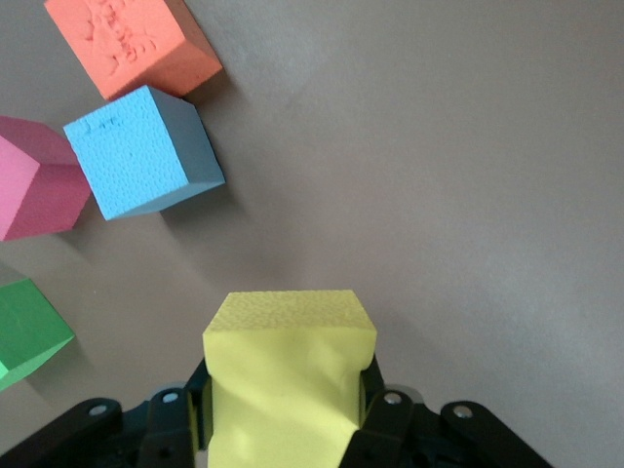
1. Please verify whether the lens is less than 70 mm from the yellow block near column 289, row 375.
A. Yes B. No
B
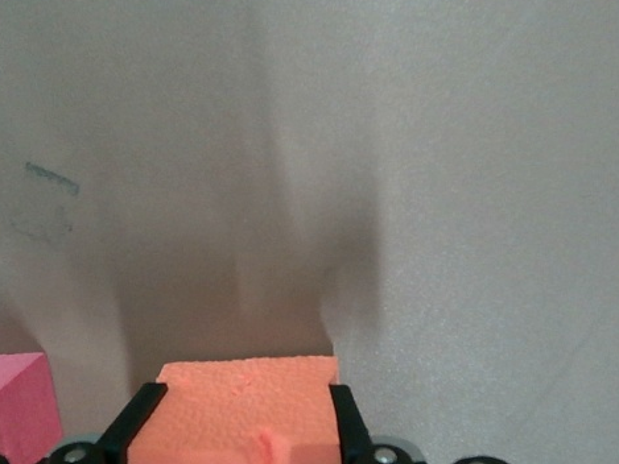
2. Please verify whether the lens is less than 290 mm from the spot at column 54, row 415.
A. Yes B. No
A
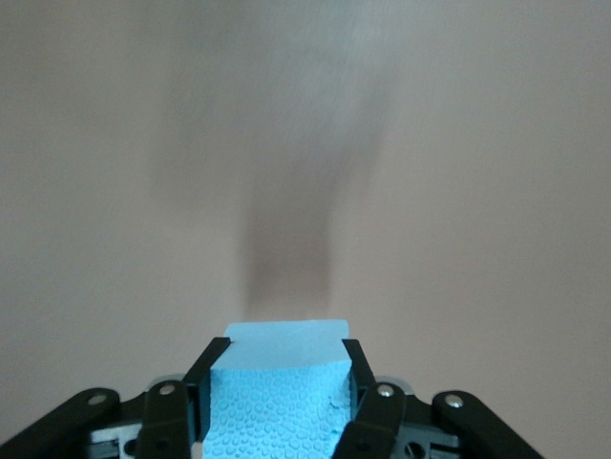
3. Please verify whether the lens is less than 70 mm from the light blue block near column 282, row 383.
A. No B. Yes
A
